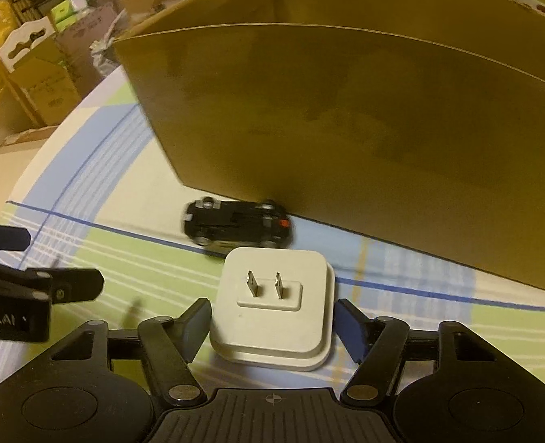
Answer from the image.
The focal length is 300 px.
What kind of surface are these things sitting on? A pale striped cloth
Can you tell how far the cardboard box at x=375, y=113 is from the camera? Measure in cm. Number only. 10.9
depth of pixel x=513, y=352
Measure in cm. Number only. 12.3
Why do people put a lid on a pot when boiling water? A lid keeps the heat in, so the water boils faster.
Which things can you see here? I can see a white plug adapter, a small black object, a brown box and a striped cloth, along with black gripper parts.
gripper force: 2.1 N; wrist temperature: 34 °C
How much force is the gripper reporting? 2.1 N
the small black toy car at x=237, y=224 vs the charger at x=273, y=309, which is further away small black toy car
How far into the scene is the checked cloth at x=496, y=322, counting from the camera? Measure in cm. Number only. 13.6
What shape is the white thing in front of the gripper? It is a square with rounded corners.
